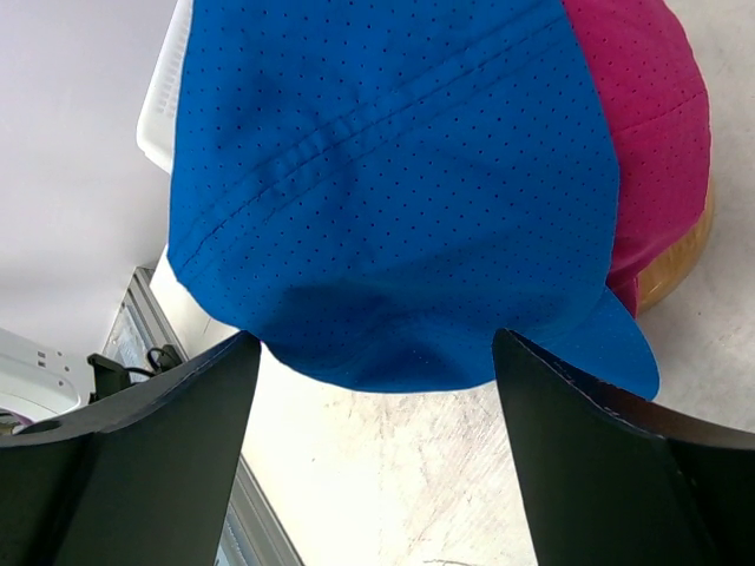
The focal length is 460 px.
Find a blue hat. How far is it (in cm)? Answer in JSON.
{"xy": [394, 193], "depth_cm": 11.8}
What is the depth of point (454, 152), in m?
0.114
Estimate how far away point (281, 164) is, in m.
0.117
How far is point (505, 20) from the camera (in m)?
0.104
